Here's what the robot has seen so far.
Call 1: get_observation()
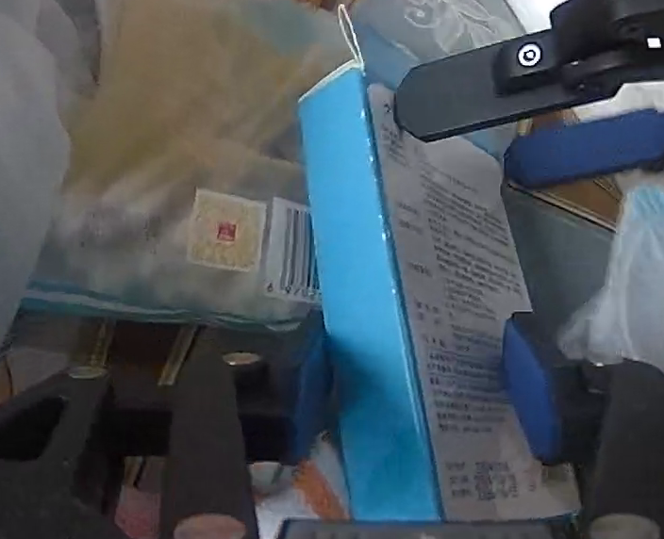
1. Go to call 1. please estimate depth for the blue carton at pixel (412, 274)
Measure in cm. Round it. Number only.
14
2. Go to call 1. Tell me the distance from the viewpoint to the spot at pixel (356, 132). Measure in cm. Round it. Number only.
16
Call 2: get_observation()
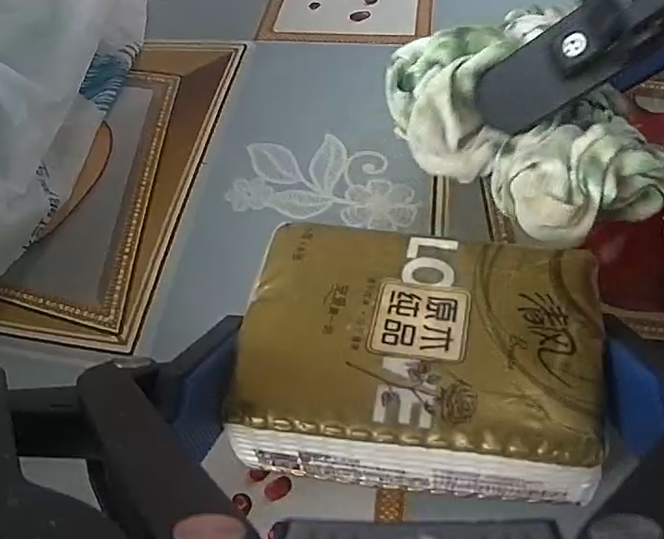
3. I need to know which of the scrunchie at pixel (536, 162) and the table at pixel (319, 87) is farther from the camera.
table
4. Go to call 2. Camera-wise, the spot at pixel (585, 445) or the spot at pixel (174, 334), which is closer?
spot at pixel (585, 445)
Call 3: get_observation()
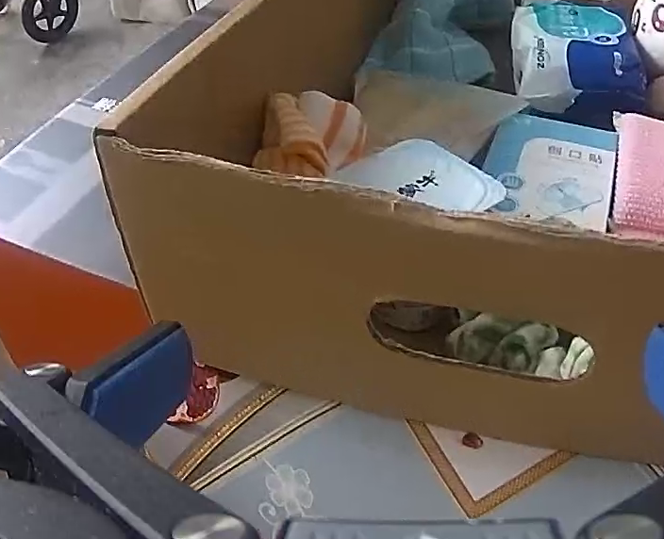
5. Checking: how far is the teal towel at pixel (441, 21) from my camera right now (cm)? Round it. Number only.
46
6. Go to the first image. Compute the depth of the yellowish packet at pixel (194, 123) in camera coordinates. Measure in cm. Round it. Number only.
20
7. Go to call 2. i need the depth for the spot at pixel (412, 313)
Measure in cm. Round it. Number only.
13
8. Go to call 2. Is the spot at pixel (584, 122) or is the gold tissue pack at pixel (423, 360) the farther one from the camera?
spot at pixel (584, 122)
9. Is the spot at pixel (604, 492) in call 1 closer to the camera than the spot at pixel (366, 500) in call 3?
yes
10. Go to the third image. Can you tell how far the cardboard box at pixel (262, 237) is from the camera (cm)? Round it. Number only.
25
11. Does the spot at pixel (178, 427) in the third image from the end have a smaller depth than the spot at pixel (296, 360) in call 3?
yes
